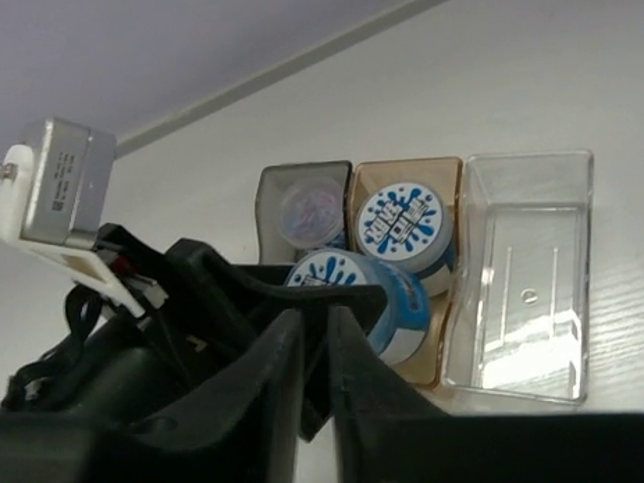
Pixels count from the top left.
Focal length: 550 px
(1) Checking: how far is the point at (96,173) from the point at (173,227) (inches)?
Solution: Approx. 14.6 inches.
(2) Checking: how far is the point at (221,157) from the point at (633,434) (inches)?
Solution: Approx. 22.0 inches.
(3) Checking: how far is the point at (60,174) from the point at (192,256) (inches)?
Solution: Approx. 2.0 inches.
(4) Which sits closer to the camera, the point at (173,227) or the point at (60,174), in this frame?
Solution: The point at (60,174).
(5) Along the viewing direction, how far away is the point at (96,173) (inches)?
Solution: Approx. 7.5 inches.
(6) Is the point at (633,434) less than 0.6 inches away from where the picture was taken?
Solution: Nope.
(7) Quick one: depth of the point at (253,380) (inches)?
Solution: Approx. 3.7 inches.
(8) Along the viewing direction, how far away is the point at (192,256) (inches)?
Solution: Approx. 7.6 inches.
